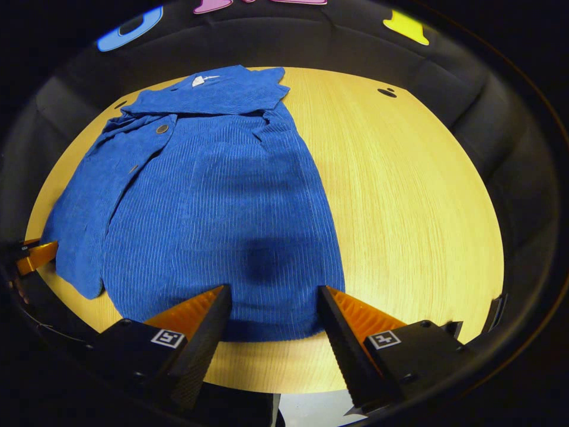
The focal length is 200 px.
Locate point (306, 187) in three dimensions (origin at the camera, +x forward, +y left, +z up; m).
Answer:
(0.172, -0.021, 0.027)

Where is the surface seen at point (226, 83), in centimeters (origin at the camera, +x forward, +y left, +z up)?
(30.9, 12.0, 33.1)

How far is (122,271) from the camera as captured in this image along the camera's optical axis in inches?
4.50

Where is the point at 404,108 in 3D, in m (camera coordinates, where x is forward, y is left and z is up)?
(0.336, -0.316, 0.305)

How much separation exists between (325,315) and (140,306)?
0.491 ft

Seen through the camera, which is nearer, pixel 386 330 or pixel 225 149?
pixel 386 330

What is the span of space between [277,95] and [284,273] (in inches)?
12.13

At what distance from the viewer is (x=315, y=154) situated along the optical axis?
0.683 ft

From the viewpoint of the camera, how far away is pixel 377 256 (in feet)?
0.499

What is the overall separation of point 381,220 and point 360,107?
27.4 centimetres

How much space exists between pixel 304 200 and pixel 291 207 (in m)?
0.014

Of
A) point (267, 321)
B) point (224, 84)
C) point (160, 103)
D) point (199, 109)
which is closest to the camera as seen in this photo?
point (267, 321)

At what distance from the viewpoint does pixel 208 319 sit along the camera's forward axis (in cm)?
8.7

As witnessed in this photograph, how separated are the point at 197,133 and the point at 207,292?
0.705 feet

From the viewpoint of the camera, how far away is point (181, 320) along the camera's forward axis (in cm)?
7.9

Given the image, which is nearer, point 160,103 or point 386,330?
point 386,330

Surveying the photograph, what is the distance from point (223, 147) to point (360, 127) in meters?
0.206

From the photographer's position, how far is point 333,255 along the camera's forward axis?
14.5 centimetres

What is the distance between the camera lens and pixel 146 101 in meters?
0.262

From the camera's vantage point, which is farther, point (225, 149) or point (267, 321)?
point (225, 149)

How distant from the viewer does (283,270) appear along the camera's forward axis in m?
0.139

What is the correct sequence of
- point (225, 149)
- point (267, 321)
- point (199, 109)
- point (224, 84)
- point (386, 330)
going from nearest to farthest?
point (386, 330), point (267, 321), point (225, 149), point (199, 109), point (224, 84)

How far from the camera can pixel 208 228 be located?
148 mm
